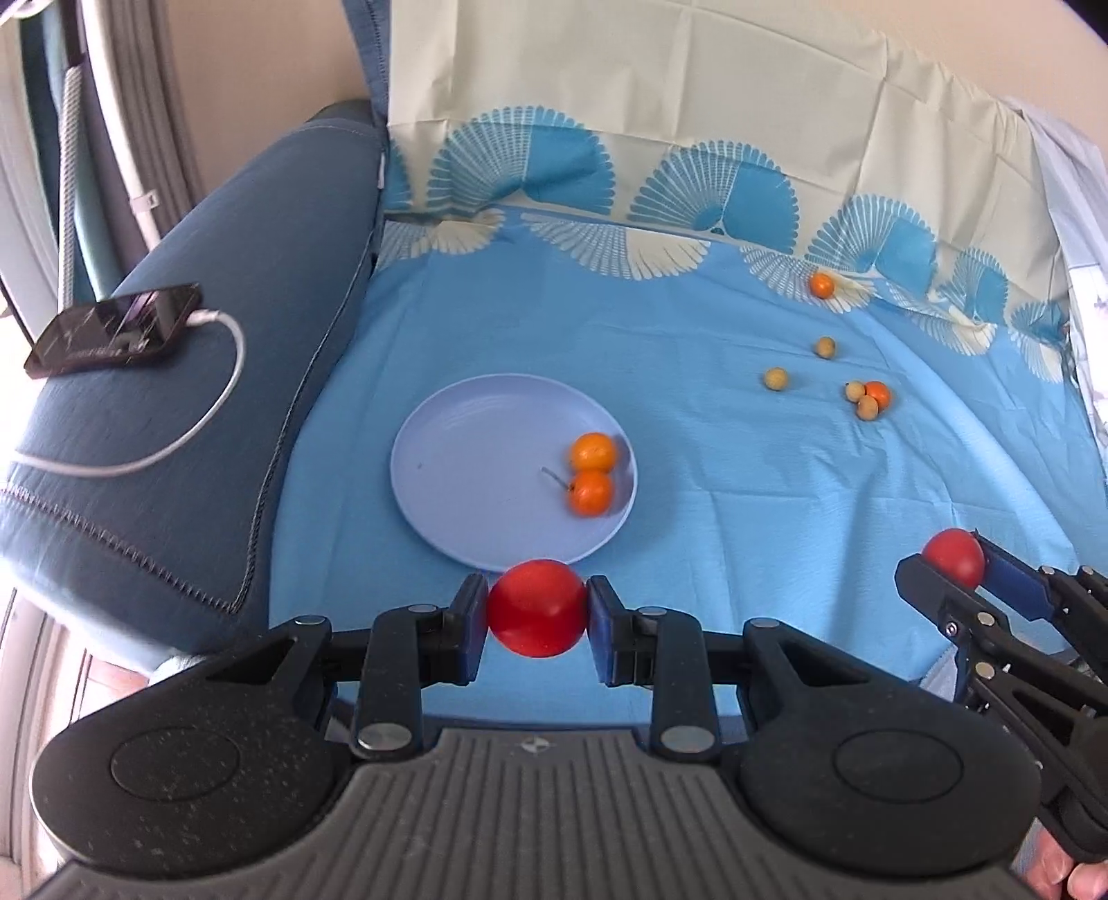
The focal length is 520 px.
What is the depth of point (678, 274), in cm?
62.2
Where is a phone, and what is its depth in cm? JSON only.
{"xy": [115, 331], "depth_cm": 25.6}
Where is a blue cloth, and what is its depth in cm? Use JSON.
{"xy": [692, 430], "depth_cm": 47.0}
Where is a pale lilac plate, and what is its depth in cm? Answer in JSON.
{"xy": [443, 471], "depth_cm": 40.8}
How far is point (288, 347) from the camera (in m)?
0.39
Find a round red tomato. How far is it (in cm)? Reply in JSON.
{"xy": [537, 615], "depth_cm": 13.2}
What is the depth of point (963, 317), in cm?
63.2
